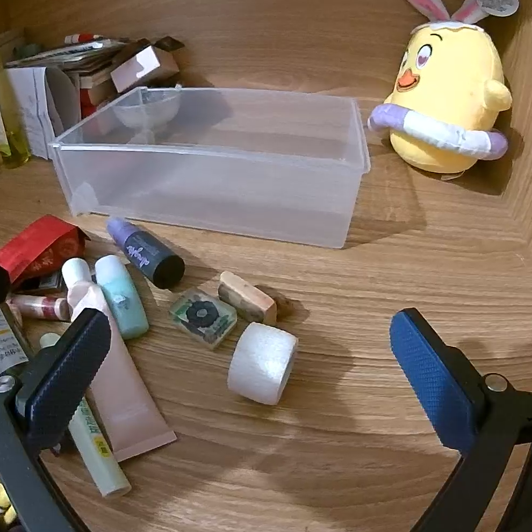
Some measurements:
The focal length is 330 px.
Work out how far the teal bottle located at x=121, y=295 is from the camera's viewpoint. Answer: 7.9in
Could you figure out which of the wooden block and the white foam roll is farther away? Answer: the wooden block
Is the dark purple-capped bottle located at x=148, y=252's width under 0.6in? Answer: no
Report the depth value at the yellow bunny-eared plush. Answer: 10.4in
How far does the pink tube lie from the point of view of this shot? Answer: 6.3in
